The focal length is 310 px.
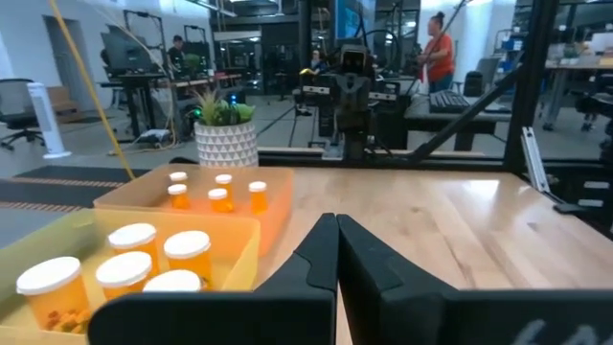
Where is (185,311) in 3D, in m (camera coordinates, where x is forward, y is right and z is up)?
(0.035, -0.014, -0.016)

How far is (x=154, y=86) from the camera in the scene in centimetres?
425.1

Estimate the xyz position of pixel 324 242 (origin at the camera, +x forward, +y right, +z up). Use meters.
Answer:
(0.081, 0.004, -0.018)

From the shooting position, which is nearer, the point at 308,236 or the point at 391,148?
the point at 308,236

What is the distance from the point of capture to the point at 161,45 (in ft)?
15.63

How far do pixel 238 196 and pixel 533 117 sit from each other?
0.65 m

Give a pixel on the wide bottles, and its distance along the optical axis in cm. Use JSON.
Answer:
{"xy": [125, 273], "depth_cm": 27.6}

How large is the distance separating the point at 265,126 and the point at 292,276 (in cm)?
468.8

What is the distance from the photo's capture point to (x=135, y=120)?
165.43 inches

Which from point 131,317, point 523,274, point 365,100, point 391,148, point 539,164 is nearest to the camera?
point 131,317

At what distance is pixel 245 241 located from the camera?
1.245ft

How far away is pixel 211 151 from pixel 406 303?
0.64m

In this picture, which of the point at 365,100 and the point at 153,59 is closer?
the point at 365,100

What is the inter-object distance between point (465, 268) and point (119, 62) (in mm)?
4674

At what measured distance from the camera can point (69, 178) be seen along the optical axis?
3.17 m

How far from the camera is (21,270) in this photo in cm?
33.2

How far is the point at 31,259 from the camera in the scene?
34.1 cm

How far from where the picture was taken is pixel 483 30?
4.47 m
